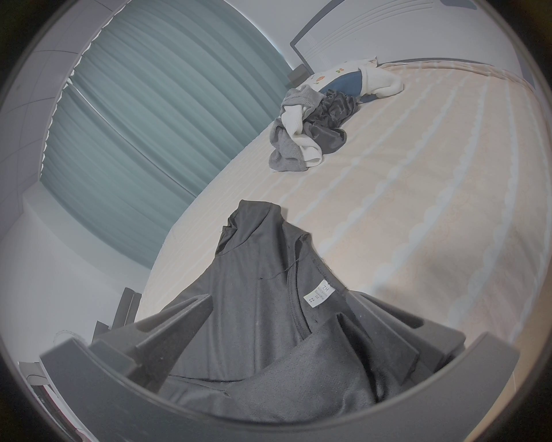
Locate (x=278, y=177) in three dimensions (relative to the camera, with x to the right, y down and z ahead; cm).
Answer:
(0.7, -11.7, 38.9)

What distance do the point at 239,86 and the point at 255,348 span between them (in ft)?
5.924

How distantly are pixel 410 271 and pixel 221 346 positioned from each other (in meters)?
0.270

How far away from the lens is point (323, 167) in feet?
0.956

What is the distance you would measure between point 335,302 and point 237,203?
1.329ft

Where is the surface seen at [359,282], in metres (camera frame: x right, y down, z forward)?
(0.087, 0.064, 0.136)

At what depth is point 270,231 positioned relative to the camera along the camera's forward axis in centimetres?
24.1

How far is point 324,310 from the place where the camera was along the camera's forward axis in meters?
0.138

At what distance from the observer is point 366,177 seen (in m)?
0.204

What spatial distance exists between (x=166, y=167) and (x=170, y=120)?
0.502 meters

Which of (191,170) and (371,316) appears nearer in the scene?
(371,316)

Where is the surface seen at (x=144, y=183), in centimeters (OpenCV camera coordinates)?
(-154.1, -43.8, 136.4)

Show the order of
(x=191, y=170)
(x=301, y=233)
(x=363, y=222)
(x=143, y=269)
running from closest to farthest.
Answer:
1. (x=363, y=222)
2. (x=301, y=233)
3. (x=191, y=170)
4. (x=143, y=269)

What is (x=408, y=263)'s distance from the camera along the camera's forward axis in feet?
0.367

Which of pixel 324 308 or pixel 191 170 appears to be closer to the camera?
pixel 324 308

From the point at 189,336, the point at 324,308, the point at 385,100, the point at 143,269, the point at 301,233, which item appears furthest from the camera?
the point at 143,269

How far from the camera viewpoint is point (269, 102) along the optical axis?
128.9 cm

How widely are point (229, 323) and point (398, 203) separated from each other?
0.963 ft

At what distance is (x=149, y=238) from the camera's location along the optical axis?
1765 millimetres

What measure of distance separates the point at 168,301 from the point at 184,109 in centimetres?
163.1

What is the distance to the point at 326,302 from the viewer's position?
0.143 meters

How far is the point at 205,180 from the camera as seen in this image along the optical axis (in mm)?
1554

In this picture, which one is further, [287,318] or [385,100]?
[385,100]
